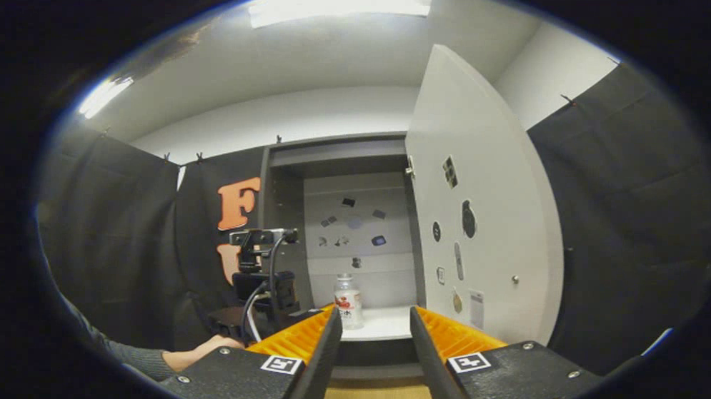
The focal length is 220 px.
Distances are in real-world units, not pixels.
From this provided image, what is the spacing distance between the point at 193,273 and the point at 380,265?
1.008 meters

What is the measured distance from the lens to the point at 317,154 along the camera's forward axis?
1.936 feet

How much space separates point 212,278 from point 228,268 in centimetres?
12.8

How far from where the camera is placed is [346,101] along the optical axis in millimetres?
1379

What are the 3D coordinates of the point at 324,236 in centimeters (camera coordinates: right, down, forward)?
(-12.3, 16.4, 84.3)

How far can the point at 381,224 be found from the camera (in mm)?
858

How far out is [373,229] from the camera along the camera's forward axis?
853 mm

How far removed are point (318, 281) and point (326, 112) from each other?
1.184m

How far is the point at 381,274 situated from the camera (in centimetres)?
80.4

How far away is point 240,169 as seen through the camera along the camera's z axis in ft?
3.548

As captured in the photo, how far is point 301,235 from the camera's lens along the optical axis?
2.648ft

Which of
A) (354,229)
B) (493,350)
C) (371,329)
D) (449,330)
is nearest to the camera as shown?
(493,350)

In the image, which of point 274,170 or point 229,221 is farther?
point 229,221

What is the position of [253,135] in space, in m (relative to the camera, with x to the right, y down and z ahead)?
(-0.658, -0.500, 1.211)

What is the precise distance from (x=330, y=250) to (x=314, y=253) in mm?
65

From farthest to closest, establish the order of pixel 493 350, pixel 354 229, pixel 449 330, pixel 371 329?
pixel 354 229, pixel 371 329, pixel 449 330, pixel 493 350

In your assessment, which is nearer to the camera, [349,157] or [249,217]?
[349,157]

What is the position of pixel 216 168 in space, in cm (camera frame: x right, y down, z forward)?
(-80.6, -24.4, 103.1)

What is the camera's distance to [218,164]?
3.415 feet

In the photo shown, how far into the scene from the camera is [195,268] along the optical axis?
85.2cm

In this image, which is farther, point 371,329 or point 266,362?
point 371,329

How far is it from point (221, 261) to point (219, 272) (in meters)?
0.069

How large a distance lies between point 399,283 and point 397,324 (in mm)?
238
